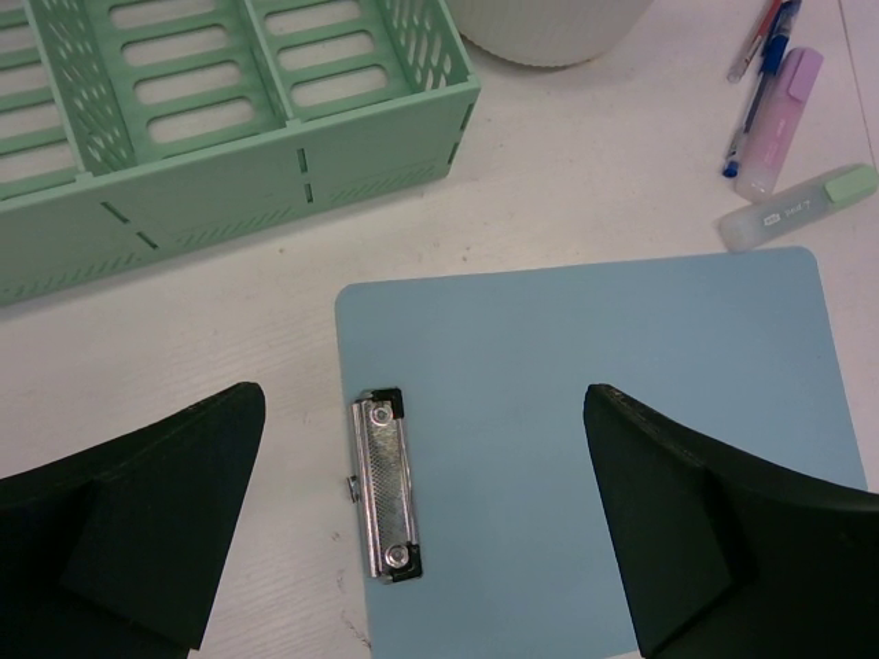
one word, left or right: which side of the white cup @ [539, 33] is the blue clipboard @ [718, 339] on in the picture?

right

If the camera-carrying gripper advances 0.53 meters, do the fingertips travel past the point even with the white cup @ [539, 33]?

yes

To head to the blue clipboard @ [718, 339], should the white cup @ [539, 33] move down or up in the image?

down

